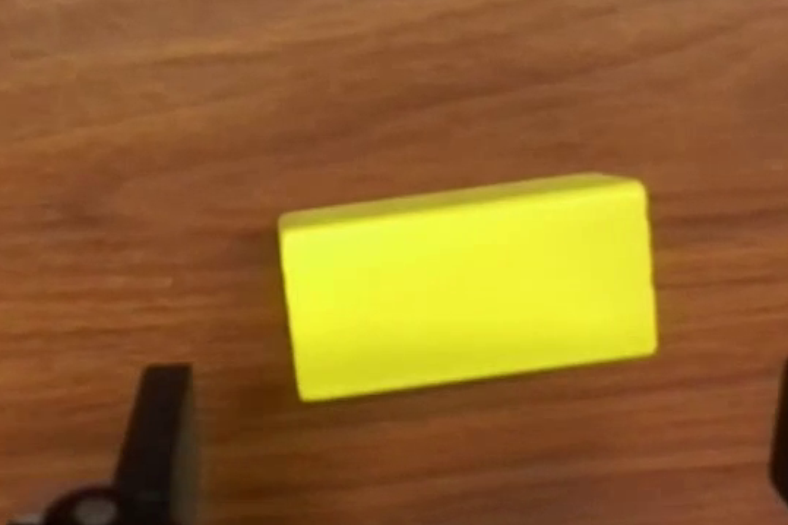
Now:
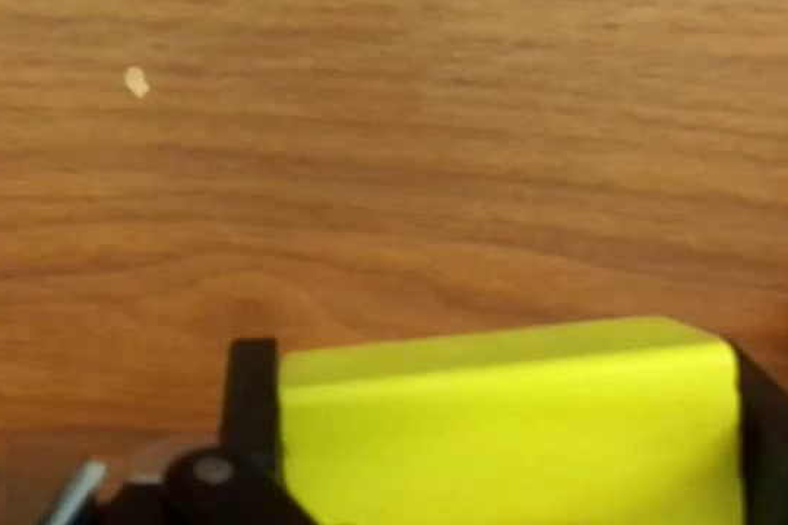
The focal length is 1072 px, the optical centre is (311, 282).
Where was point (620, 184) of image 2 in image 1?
out of view
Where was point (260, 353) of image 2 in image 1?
on the gripper
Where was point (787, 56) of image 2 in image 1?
out of view
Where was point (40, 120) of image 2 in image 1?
out of view
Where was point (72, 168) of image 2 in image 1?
out of view
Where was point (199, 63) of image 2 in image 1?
out of view
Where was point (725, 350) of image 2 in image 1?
moved
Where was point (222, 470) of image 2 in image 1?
on the gripper
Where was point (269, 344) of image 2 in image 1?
on the gripper
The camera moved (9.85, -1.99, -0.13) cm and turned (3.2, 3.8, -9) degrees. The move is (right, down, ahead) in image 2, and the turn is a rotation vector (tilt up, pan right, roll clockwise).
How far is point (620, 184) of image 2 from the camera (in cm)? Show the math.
In image 1: out of view, so can't triangulate
Depth by eye: about 22.1 cm
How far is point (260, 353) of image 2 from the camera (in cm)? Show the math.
In image 1: it moves with the camera, so can't triangulate
Depth by eye: about 15.5 cm
